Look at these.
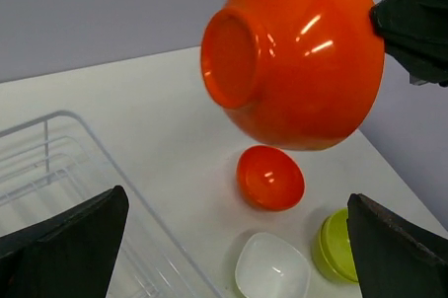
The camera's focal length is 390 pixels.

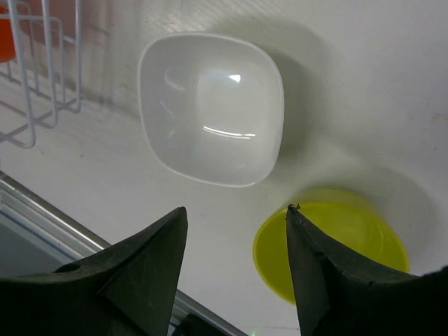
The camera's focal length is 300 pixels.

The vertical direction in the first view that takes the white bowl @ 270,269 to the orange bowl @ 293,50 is up.
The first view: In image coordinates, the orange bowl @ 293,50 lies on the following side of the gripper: right.
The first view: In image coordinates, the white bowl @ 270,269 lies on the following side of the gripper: right.
